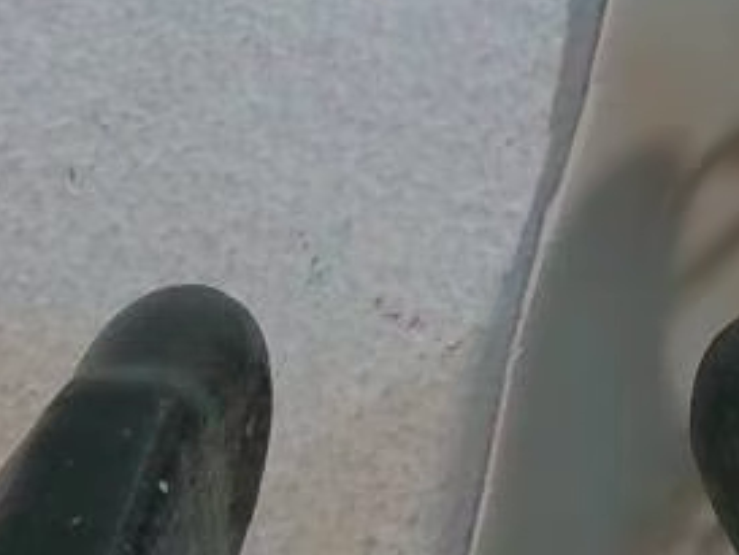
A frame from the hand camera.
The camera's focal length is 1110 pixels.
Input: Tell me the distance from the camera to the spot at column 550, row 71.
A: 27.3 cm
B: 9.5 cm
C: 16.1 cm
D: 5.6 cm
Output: C
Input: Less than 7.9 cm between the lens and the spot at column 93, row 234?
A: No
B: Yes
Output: A
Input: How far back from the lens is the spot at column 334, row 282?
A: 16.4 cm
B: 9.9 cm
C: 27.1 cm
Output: A
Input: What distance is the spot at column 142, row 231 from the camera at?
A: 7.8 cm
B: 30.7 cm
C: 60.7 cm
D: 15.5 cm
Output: D
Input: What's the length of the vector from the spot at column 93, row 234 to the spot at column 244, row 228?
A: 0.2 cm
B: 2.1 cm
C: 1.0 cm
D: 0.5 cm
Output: B
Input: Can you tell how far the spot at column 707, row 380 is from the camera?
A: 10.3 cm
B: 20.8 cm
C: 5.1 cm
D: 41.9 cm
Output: A
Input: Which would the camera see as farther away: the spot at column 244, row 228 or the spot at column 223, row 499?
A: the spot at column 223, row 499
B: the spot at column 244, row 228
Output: B
